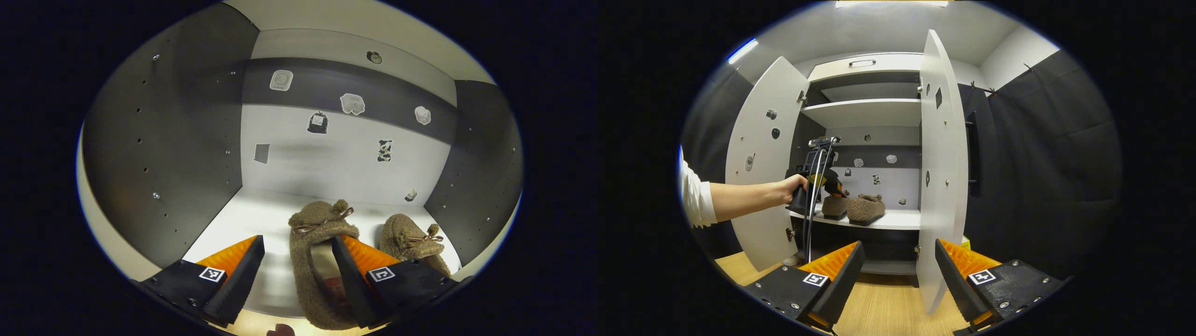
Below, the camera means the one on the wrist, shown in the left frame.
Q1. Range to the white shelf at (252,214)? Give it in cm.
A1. 23.9 cm or so.

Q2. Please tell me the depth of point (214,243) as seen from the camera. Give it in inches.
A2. Approximately 6.4 in.

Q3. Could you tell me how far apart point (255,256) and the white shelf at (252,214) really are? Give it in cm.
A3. Looks like 13.0 cm.

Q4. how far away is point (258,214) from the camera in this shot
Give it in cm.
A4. The camera is 24.3 cm from point (258,214).

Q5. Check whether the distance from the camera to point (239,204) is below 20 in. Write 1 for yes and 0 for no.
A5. 1

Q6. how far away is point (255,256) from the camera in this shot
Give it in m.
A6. Depth: 0.114 m.

